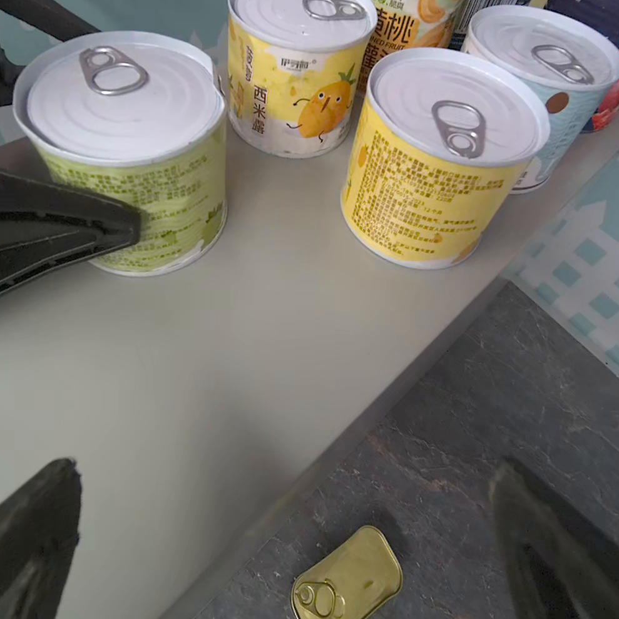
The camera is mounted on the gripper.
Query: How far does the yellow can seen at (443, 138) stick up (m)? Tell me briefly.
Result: In this pose, the height of the yellow can seen at (443, 138) is 0.062 metres.
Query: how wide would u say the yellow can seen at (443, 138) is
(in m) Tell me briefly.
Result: For the yellow can seen at (443, 138), the width is 0.065 metres.
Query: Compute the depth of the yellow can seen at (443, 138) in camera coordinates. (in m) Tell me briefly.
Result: The z-distance from the camera to the yellow can seen at (443, 138) is 0.161 metres.
